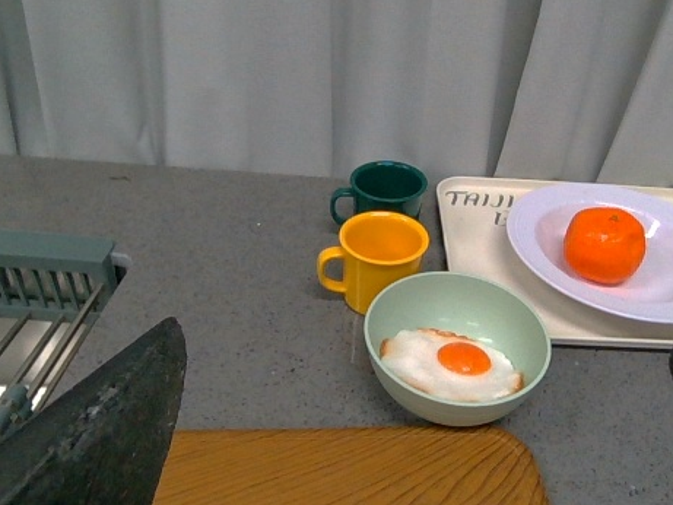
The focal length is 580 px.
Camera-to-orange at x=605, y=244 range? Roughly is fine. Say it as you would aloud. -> Fifty-two centimetres.
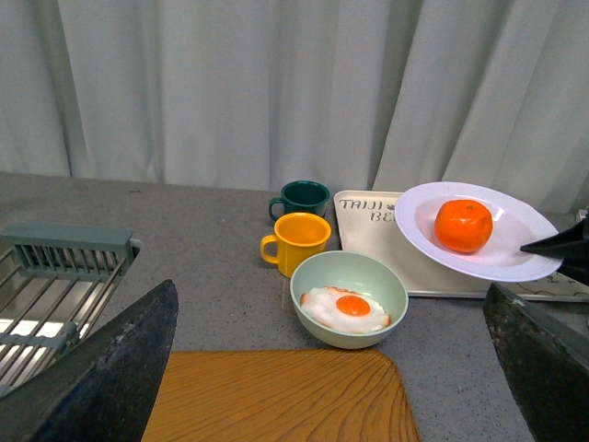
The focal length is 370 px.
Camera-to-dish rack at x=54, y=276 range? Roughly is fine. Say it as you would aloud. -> Fifty-nine centimetres.
